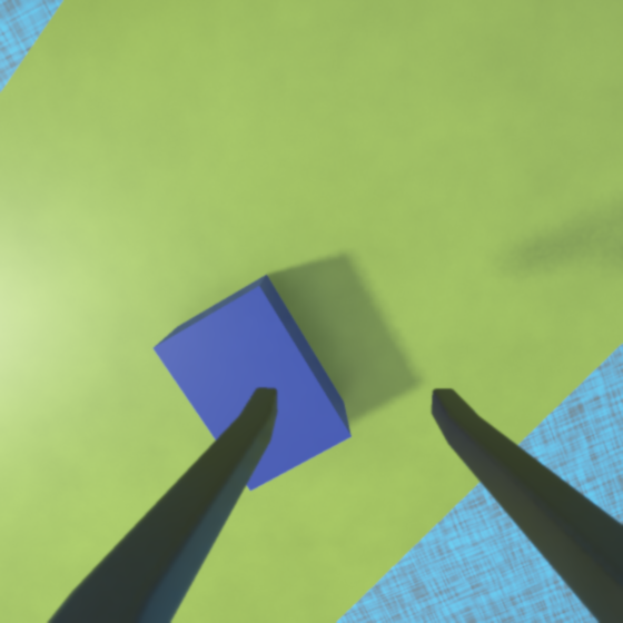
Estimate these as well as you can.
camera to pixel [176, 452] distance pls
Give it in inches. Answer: 10.8 inches
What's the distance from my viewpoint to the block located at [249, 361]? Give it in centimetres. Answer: 21.9 centimetres
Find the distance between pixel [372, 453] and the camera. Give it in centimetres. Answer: 27.8 centimetres
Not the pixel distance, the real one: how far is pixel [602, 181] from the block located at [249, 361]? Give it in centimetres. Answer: 21.0 centimetres
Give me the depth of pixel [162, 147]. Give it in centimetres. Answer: 23.9 centimetres
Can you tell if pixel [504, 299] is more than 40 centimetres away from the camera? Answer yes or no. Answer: no
